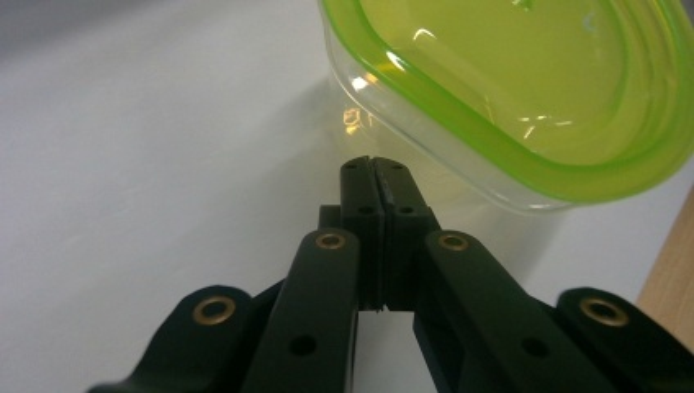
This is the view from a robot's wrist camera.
> What's the distance from my viewpoint to point (527,180), in mm? Return JSON.
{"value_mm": 141}
> From where the camera stands, is point (689,207) or point (211,239) closer? Return JSON.
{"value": "point (211,239)"}
> What's the length of the vector from point (455,233) to point (689,207), in mm? Return JSON.
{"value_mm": 164}
